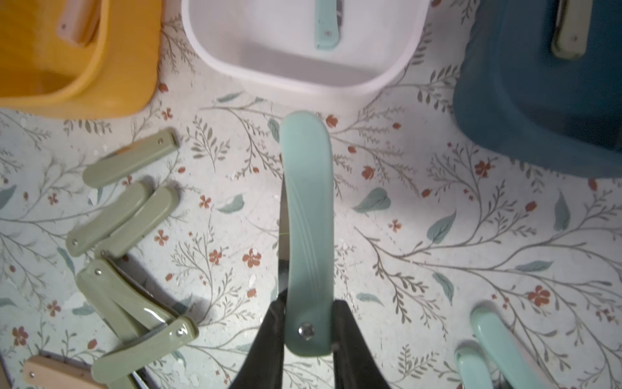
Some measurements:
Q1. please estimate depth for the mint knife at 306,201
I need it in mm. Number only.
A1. 91

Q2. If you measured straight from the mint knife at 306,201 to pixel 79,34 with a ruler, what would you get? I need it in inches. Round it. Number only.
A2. 12

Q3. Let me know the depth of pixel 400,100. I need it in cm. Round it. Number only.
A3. 20

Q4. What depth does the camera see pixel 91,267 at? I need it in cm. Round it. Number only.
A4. 20

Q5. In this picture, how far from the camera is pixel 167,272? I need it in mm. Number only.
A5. 214

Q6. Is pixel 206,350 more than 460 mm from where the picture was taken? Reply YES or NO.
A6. NO

